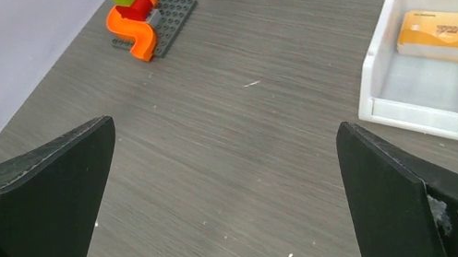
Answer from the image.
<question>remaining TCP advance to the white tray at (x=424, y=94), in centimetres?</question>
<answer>20.8 cm</answer>
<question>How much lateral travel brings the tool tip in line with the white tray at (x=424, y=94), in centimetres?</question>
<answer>right 23.2 cm</answer>
